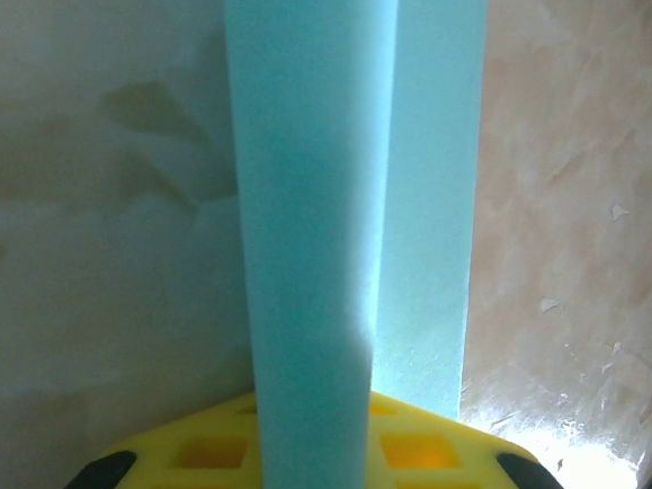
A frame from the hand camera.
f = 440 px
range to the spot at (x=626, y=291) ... 19.9 centimetres
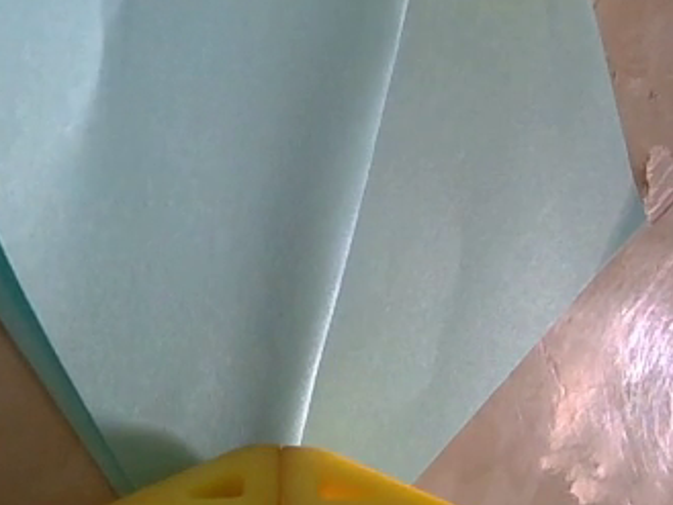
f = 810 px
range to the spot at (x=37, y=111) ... 7.1 centimetres
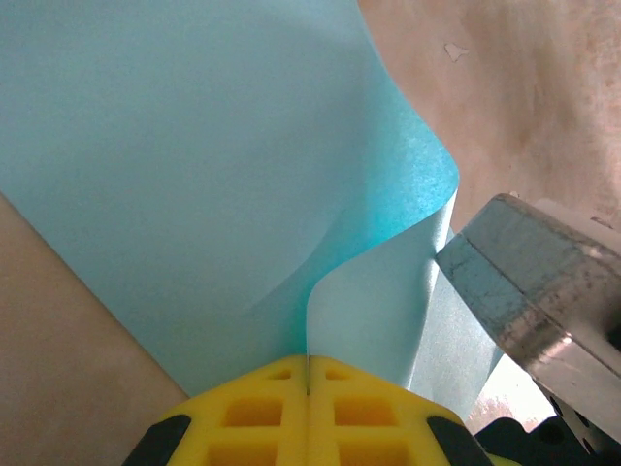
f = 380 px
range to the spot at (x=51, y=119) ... 6.4 centimetres
